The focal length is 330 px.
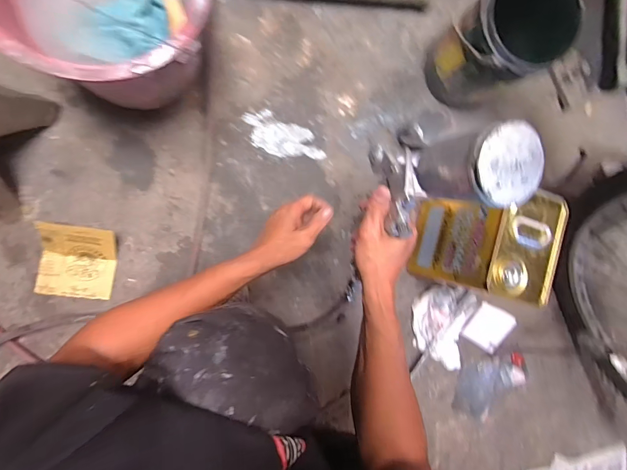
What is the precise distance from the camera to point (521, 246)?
0.483m

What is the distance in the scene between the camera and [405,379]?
0.391m

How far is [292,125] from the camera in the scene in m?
0.660

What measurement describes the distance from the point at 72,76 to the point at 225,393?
0.391 meters

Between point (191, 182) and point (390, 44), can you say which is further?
point (390, 44)

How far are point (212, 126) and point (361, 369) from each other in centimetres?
49.3

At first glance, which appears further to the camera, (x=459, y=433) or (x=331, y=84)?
(x=459, y=433)

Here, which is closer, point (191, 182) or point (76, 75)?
point (76, 75)

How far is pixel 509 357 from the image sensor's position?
77.2 cm

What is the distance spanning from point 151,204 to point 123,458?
0.512m

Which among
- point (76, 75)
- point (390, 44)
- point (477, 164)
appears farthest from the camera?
point (390, 44)

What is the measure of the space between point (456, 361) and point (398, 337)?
1.453 ft

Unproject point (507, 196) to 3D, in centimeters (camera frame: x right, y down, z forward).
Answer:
(18.6, -3.7, 31.8)

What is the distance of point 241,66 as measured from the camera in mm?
627

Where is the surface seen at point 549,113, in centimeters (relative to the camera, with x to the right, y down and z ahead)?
(56.1, -28.9, 78.7)

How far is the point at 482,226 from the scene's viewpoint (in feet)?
1.680

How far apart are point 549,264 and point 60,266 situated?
31.69 inches

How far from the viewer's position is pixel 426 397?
73.9 cm

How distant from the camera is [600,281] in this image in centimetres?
82.1

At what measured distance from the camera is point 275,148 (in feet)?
2.144

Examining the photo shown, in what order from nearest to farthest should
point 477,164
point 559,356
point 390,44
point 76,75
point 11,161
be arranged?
point 477,164 → point 76,75 → point 11,161 → point 390,44 → point 559,356

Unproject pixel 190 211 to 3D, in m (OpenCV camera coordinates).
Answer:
(-0.231, -0.044, 0.620)

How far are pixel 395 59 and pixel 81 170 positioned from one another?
0.643m
